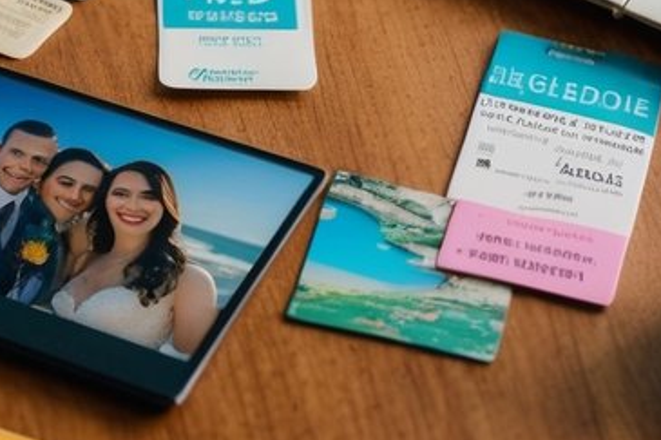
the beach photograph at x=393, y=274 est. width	4.8 centimetres
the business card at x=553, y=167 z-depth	75.9 centimetres
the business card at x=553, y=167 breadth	4.1 centimetres
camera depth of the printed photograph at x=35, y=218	73.9 centimetres
